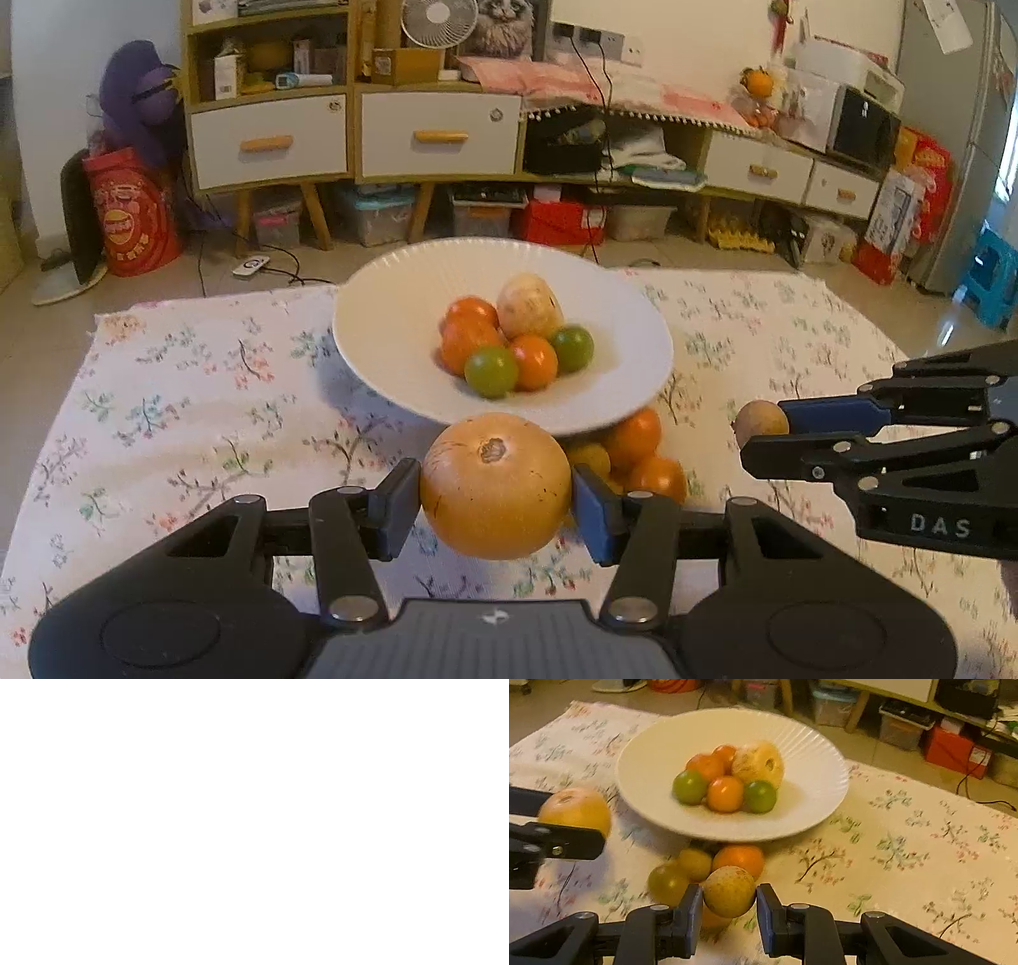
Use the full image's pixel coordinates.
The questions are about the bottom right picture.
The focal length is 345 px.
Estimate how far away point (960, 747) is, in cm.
91.5
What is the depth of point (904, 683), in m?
0.91
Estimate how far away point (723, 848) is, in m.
0.24
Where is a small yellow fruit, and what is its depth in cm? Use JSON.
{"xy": [729, 891], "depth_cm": 13.7}
